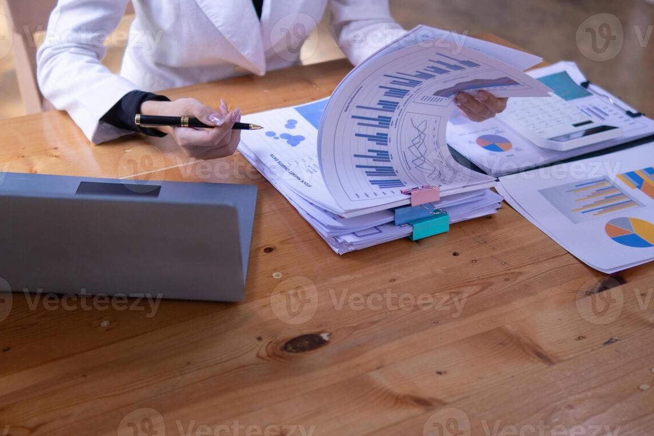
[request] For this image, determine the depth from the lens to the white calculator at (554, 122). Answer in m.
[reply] The distance between the lens and the white calculator at (554, 122) is 1.32 m.
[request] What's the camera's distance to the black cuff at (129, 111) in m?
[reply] The distance between the lens and the black cuff at (129, 111) is 1.24 m.
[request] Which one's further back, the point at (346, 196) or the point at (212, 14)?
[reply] From the camera's viewpoint, the farther of the point at (346, 196) and the point at (212, 14) is the point at (212, 14).
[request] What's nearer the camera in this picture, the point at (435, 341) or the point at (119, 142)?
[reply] Checking the point at (435, 341) against the point at (119, 142), the one with less depth is the point at (435, 341).
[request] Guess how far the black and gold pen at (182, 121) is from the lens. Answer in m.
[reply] From where the picture was taken, the black and gold pen at (182, 121) is about 1.19 m away.
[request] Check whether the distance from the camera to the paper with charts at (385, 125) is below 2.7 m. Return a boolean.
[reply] True
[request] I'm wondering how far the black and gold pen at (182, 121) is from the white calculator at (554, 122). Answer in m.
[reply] The actual distance between the white calculator at (554, 122) and the black and gold pen at (182, 121) is close to 0.44 m.
